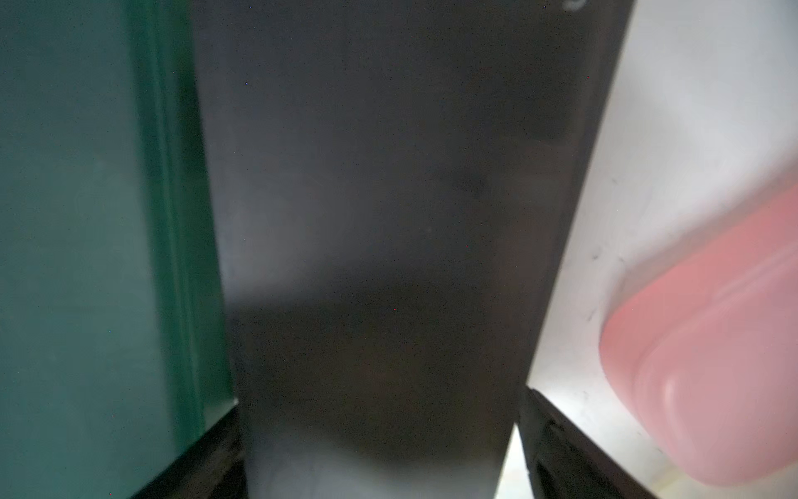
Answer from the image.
**Question:** Describe the move, relative to the hand, that would put the fingertips at the pink case seen at (x=699, y=345).
**Answer:** 8.3 centimeters right, then 3.1 centimeters up, then 0.6 centimeters back

